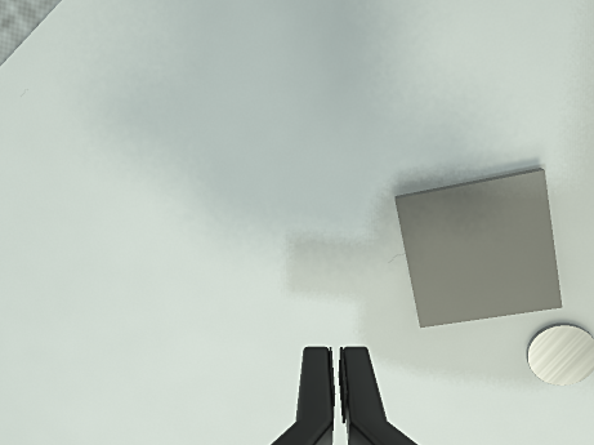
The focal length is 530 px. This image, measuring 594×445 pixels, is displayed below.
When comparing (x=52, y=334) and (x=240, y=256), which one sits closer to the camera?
(x=240, y=256)

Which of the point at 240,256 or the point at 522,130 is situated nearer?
the point at 522,130

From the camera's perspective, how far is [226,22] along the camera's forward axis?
171 mm

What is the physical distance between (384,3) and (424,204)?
63 mm

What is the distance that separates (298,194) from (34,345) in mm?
127

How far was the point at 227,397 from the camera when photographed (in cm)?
20.7

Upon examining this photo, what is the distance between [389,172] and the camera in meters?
0.174

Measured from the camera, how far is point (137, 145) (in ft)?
0.612

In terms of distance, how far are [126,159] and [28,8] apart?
6.0cm

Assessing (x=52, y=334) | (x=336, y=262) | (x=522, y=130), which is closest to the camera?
(x=522, y=130)

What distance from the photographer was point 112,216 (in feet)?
0.640

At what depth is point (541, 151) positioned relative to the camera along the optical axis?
6.48 inches

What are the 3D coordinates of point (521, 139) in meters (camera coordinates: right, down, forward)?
(0.070, -0.026, 0.165)

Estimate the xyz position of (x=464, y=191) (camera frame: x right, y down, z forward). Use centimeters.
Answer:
(5.3, -1.0, 16.7)

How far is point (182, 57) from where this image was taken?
6.94 inches

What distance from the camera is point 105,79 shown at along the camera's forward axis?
0.183m

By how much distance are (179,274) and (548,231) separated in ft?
0.418
